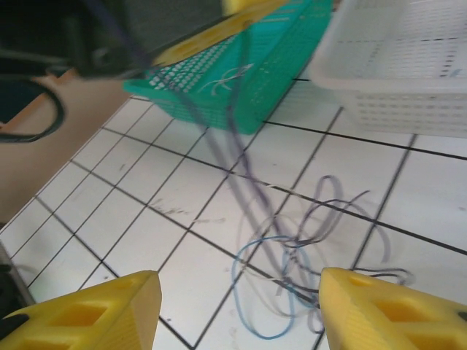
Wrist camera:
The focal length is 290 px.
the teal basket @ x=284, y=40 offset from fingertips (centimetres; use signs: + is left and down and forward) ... (-6.6, -6.6, 36.1)
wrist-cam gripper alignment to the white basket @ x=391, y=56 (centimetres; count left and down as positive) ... (-22.4, -4.6)
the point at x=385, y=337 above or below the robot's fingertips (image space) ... below
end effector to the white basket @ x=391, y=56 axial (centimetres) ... 37.7
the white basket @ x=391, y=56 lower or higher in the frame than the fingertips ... higher
